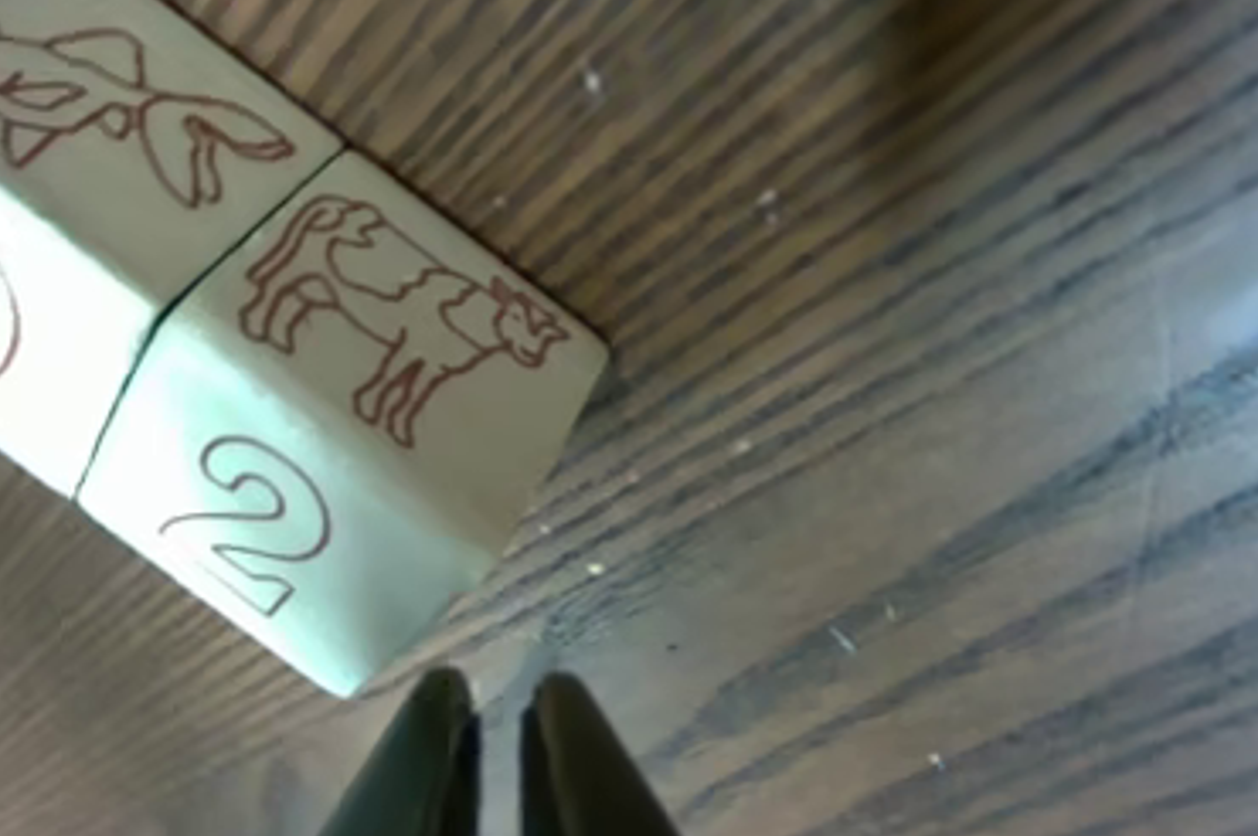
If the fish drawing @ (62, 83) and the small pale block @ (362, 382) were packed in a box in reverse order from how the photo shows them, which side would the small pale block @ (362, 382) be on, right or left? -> left
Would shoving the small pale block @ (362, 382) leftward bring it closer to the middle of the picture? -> no
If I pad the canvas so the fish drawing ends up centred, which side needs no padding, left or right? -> right
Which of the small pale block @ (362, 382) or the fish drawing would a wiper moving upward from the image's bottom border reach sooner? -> the small pale block
